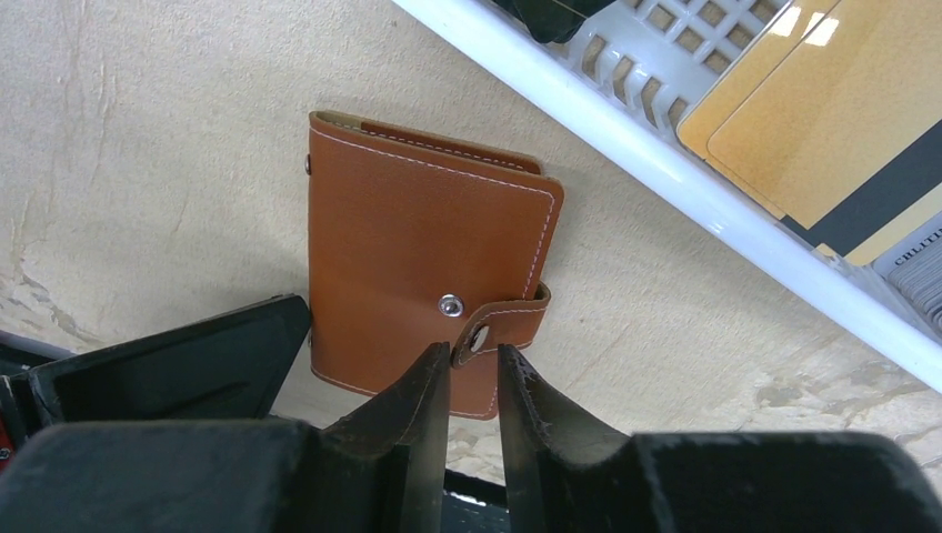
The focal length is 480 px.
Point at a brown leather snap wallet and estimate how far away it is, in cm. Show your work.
Position in the image: (428, 272)
Opposite edges: (308, 243), (552, 298)
Apparent size = √((552 − 308)² + (298 − 243)²) = 250 px
True size ≈ 8.4 cm
Distance from the camera = focal length × true size ÷ apparent size = 480 × 8.4 ÷ 250 = 16.1 cm
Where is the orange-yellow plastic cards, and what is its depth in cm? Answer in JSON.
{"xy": [817, 122], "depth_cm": 10.4}
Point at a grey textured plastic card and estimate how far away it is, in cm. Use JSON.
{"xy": [913, 272], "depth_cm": 14.2}
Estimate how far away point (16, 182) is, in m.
0.181
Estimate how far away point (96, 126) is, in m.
0.164
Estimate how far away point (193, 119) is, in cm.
15.8
